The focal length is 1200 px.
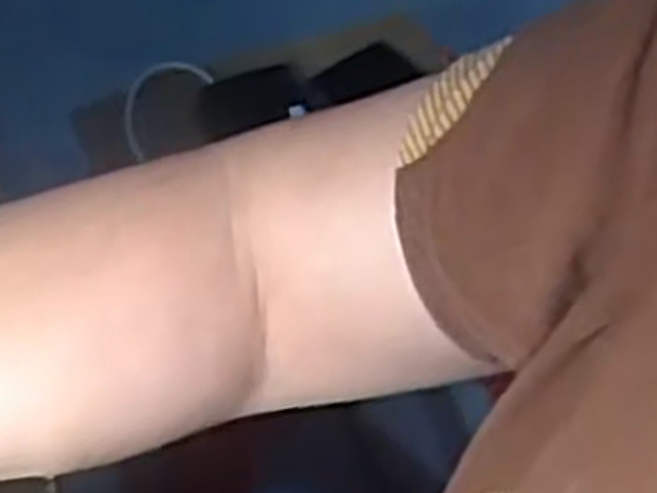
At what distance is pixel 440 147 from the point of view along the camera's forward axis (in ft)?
1.03

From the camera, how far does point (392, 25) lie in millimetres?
979

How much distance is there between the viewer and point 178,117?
2.878ft

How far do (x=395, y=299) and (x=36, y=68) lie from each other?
166.0cm

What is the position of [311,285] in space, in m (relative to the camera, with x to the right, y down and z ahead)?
(-0.005, 0.011, 0.340)

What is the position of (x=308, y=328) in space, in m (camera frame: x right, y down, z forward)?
(-0.006, 0.024, 0.354)

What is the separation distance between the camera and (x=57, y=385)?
1.074ft

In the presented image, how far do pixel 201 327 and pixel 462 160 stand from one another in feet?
0.29

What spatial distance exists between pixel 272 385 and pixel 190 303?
1.81 inches

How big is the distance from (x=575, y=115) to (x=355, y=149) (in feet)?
0.21

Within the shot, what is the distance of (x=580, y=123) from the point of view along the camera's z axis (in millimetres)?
288

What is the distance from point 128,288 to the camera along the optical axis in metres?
0.33

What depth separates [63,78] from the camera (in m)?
1.99

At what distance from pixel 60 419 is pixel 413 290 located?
0.10 m

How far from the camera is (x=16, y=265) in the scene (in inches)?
12.96

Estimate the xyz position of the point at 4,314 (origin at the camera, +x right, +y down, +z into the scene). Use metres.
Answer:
(-0.089, 0.019, 0.324)

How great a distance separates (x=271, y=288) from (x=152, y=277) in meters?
0.04

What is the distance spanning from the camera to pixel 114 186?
0.35m
